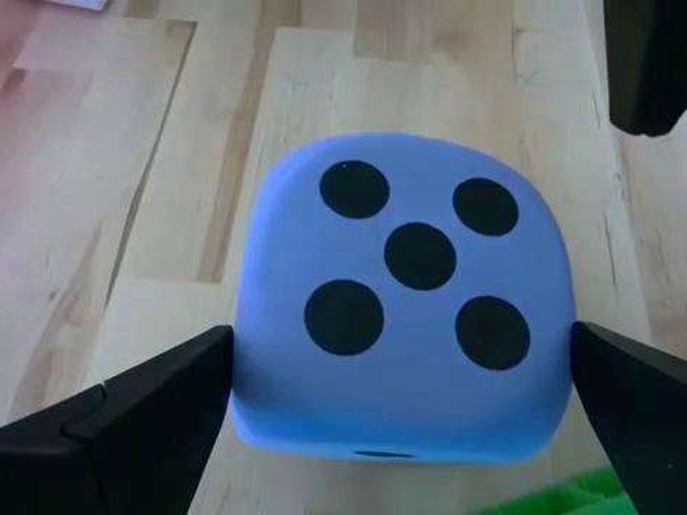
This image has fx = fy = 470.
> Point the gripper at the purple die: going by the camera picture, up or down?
up
